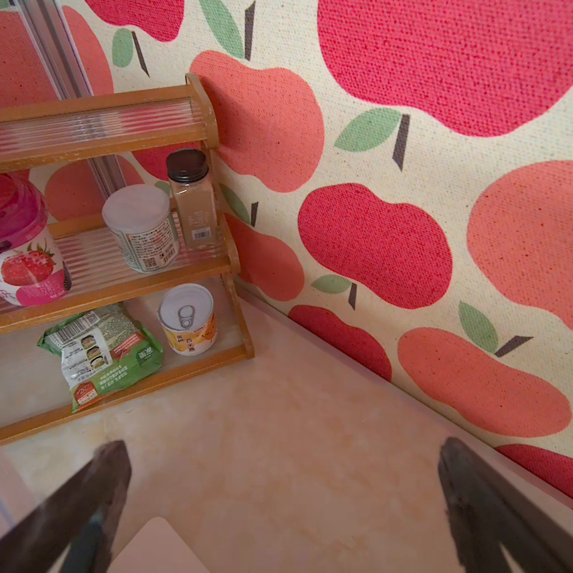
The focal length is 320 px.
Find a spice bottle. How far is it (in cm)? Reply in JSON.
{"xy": [187, 165], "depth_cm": 33.9}
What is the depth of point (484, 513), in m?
0.078
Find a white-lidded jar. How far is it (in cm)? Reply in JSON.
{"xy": [136, 207], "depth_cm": 34.8}
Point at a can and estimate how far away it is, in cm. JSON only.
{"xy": [187, 303], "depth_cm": 44.9}
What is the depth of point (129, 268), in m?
0.388
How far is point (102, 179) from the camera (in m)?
0.611
